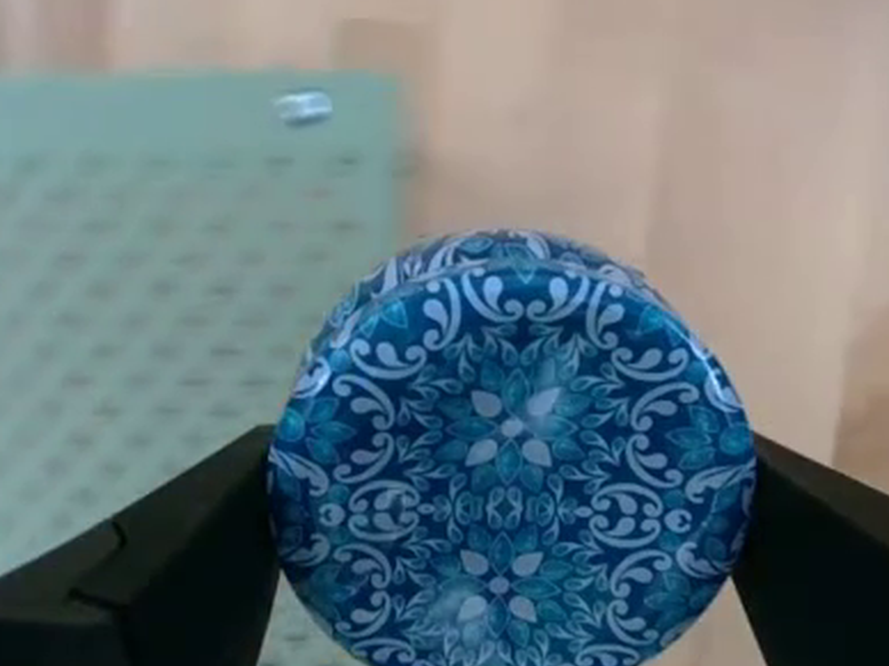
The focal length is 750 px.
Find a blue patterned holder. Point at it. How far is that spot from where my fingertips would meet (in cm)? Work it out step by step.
Where the fingertips would meet: pixel (511, 462), depth ≈ 10.9 cm
Blue patterned holder: pixel (512, 454), depth ≈ 8.6 cm
Ahead = object depth − fingertip depth = 8.6 − 10.9 = -2.3 cm
Right of the fingertips ≈ -0.2 cm
Down from the fingertips ≈ -0.5 cm
Total distance = √(ahead² + right² + down²) = √((-2.3)² + (-0.2)² + (-0.5)²) = 2.4 cm
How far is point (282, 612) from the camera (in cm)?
20.1
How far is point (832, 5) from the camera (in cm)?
30.3
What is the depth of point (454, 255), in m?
0.089
